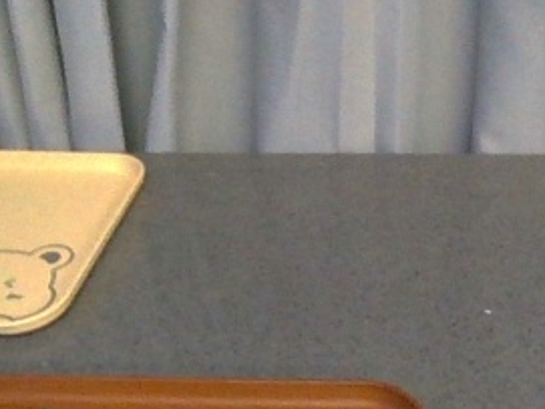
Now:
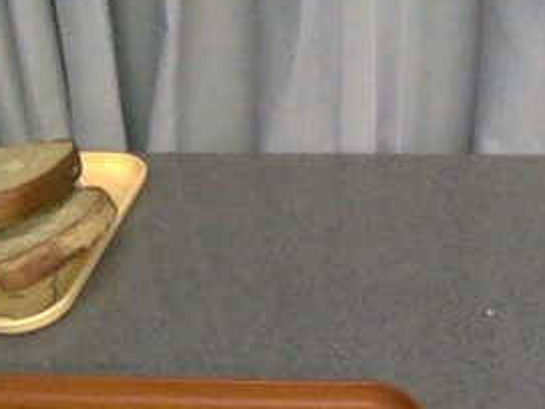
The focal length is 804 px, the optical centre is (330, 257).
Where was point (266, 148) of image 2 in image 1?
[264, 148]
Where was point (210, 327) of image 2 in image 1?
[208, 327]
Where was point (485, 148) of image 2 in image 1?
[484, 147]
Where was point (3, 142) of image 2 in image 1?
[0, 142]
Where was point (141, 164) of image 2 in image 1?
[139, 164]
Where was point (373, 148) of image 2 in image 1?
[371, 147]
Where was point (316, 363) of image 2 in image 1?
[315, 363]
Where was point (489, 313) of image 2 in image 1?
[488, 312]
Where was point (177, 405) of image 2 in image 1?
[176, 405]
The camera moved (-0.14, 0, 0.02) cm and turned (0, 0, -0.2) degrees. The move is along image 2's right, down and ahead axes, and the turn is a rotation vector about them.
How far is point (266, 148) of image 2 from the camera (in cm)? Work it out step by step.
Match in image 1: (264, 148)
Lens distortion: small
Without the rotation = (264, 148) rotated by (0, 0, 0.2) degrees = (264, 148)
Shift in x = 264 − 266 = -2 px, too small to triangulate
Depth by eye ≈ 69.1 cm
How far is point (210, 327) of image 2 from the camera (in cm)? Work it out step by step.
Match in image 1: (208, 327)
Lens distortion: small
Without the rotation = (208, 327) rotated by (0, 0, 0.2) degrees = (208, 327)
Shift in x = 208 − 210 = -2 px, too small to triangulate
Depth by eye ≈ 49.3 cm
